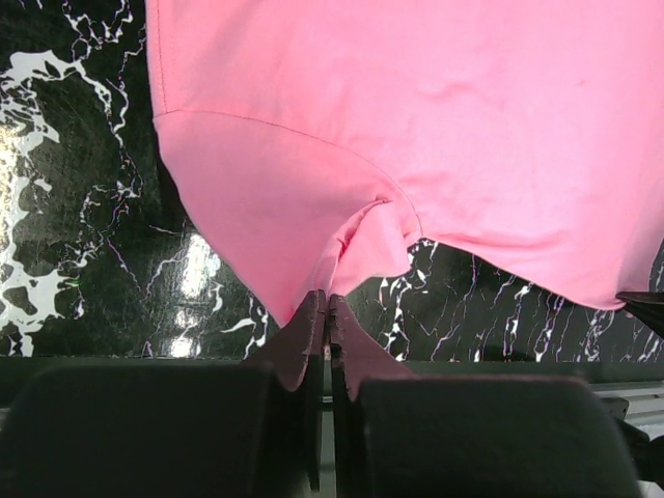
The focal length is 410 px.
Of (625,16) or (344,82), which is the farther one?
(625,16)

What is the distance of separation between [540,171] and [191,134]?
12.31 inches

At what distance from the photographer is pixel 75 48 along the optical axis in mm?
199

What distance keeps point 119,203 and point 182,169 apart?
0.039 m

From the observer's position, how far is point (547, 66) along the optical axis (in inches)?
13.93

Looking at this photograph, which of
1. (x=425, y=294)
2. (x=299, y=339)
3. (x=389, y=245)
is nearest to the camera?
(x=299, y=339)

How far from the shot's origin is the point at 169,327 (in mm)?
252

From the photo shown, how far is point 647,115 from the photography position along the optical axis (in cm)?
44.3

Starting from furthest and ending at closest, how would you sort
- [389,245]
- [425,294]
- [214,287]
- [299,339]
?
1. [425,294]
2. [389,245]
3. [214,287]
4. [299,339]

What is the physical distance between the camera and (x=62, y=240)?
21.4cm

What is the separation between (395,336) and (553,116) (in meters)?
0.250

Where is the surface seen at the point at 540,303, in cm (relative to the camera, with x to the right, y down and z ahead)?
(22.2, 5.5, 43.3)

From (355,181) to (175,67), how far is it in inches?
5.18

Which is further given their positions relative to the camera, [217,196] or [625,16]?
[625,16]

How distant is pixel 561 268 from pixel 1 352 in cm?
46.8

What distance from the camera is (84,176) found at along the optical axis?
0.698ft

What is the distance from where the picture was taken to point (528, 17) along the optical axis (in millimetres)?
330

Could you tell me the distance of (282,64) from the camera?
0.805ft

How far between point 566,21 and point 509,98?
3.74 inches

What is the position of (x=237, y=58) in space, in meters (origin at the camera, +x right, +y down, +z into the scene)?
(-0.056, -0.112, 0.232)

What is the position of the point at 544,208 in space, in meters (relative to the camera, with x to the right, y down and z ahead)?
(0.205, -0.044, 0.391)

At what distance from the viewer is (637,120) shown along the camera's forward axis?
1.438 ft
